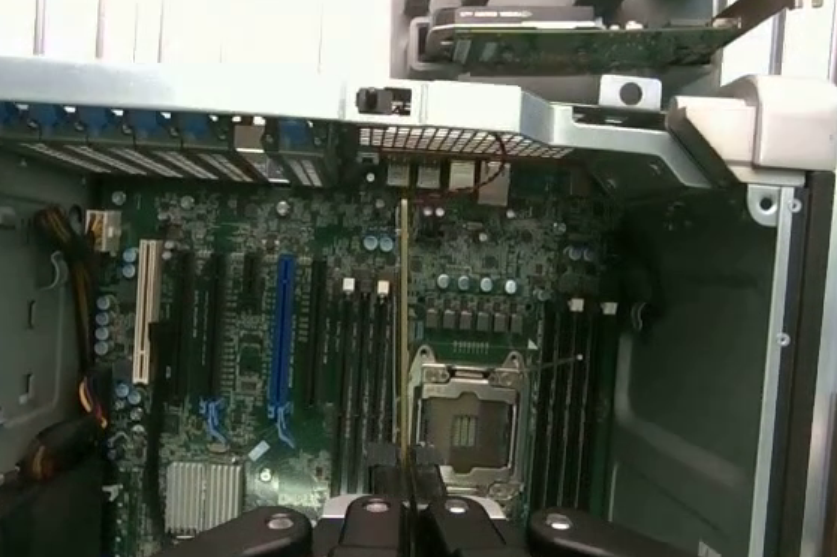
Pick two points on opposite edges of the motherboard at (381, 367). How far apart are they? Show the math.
Real size ≈ 29.6 cm
Opposite edges: (110, 373), (591, 363)
Size in the image = sqrt((591 - 110)^2 + (373 - 363)^2) = 481 px
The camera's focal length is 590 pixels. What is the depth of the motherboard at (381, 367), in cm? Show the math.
Depth = focal length * real size / size in the image = 590 * 29.6 / 481 = 36.3 cm
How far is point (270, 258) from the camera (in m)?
0.362
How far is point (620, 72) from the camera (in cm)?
35.5
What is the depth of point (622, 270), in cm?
36.5
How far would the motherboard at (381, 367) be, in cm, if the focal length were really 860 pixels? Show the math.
Depth = focal length * real size / size in the image = 860 * 29.6 / 481 = 52.9 cm
